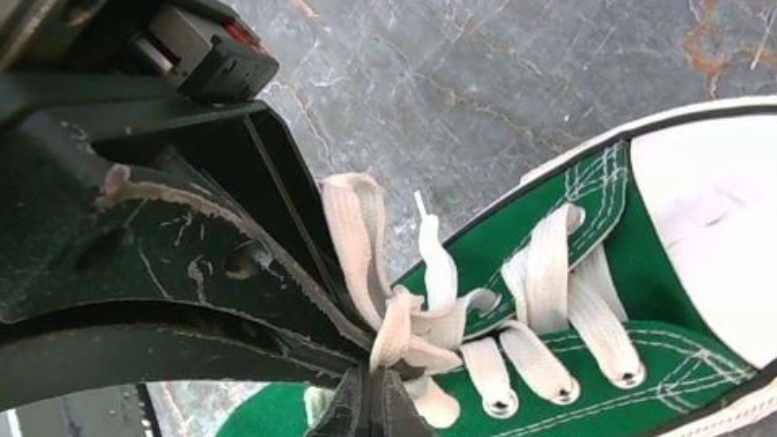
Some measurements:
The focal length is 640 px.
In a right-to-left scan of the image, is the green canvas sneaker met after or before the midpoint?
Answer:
before
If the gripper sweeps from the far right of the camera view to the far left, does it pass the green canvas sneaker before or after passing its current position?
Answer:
before
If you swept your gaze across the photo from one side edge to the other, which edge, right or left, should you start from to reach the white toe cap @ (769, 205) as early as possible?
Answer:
right
